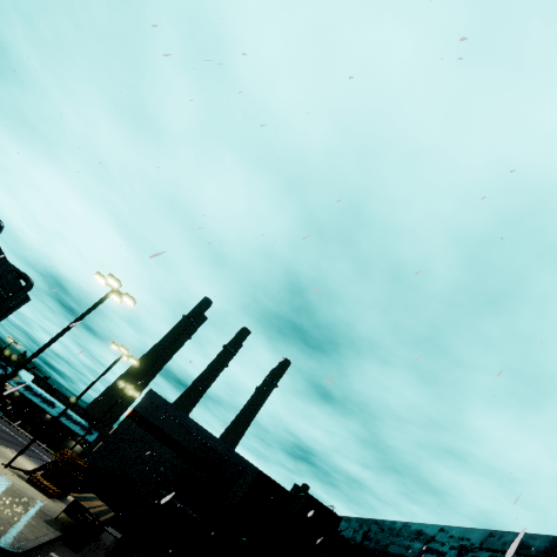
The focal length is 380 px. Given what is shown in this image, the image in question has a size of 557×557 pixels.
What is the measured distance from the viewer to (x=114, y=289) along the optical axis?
2102 centimetres

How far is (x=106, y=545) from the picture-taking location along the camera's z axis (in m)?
24.3

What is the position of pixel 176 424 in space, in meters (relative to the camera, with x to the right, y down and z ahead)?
(-10.05, 15.24, 38.49)

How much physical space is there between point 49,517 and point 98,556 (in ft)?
10.9

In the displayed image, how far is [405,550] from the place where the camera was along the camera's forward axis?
22.5 metres

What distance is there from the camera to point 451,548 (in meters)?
19.1

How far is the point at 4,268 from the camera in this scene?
53.3m

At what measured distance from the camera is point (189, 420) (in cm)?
3880

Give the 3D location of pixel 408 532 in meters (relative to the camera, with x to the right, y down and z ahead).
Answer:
(8.93, 17.39, 23.16)

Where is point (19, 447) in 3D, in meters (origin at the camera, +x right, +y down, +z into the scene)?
(-30.78, 20.79, 47.33)

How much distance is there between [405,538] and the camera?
23.3 metres

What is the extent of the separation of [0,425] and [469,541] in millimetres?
65345

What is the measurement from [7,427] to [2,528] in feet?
215

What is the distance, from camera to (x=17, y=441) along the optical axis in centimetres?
5272

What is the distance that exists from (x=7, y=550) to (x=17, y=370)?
27.0ft

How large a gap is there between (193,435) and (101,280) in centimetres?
2366

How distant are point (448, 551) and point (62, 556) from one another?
764 inches

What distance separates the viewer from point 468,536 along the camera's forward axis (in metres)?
18.6
